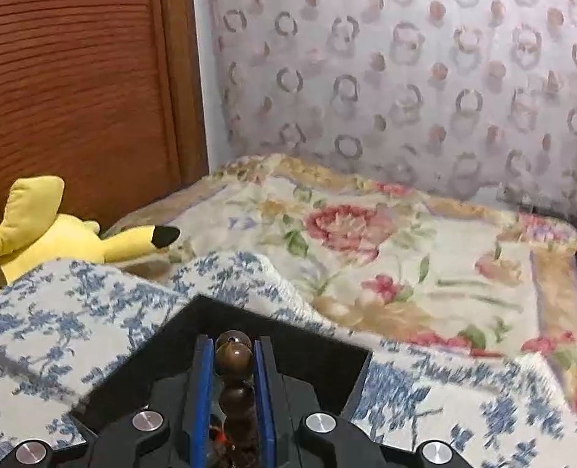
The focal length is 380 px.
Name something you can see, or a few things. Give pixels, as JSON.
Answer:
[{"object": "brown bead bracelet", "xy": [239, 397]}]

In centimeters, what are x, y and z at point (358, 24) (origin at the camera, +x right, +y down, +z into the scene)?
(39.5, -107.7, 171.9)

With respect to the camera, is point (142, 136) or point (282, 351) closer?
point (282, 351)

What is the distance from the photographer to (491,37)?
4.848 ft

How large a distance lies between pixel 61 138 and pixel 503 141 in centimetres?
190.7

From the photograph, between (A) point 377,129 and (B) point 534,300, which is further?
(A) point 377,129

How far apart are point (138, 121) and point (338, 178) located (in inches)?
28.48

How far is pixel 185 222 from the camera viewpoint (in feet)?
3.284

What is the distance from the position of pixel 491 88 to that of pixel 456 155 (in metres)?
0.414

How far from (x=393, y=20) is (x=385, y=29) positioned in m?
0.070

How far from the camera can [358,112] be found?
6.359 ft

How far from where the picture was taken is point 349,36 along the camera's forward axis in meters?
1.769

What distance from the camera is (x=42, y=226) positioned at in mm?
587

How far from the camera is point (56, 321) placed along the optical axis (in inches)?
12.18

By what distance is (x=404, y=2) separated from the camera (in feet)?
5.169

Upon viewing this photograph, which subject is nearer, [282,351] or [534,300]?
[282,351]

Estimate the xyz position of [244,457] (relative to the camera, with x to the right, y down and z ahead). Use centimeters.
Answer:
(-1.4, 8.6, 12.7)

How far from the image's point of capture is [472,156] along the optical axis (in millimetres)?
1786
